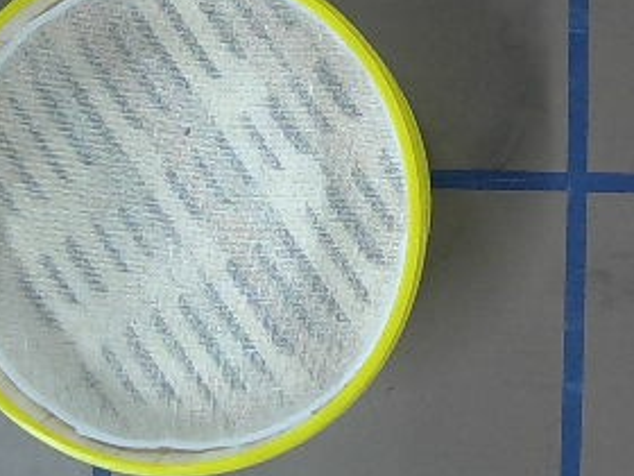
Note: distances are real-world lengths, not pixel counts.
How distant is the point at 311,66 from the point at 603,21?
6.57 inches

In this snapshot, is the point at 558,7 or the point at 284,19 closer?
the point at 284,19

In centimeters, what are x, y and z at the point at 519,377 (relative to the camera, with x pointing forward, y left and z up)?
(54.7, -10.4, -7.0)

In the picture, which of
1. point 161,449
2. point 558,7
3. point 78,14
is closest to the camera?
point 78,14

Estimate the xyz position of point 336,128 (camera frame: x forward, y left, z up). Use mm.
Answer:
(458, -8, 48)

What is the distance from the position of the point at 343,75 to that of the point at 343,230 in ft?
0.223

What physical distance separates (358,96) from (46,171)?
0.146 m

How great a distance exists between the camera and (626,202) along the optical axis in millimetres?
531

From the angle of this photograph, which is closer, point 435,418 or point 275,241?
point 275,241

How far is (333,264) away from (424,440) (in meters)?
0.138

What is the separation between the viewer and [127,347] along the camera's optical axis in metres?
0.480

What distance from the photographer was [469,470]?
0.555 meters

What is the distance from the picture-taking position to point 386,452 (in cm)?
55.9

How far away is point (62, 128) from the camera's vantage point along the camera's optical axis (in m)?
0.471

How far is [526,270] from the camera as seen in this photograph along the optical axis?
540 millimetres

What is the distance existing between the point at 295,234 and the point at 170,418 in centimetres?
9.9

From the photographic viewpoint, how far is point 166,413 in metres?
0.480

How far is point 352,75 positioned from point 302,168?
47 millimetres

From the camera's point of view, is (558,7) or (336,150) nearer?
(336,150)

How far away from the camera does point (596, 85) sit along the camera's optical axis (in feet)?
1.726

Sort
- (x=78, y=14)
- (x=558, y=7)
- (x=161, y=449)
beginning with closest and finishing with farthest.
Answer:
(x=78, y=14) < (x=161, y=449) < (x=558, y=7)

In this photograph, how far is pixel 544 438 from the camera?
1.800 ft

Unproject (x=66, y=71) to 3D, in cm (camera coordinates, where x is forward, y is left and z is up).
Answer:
(46.1, 11.1, 7.4)
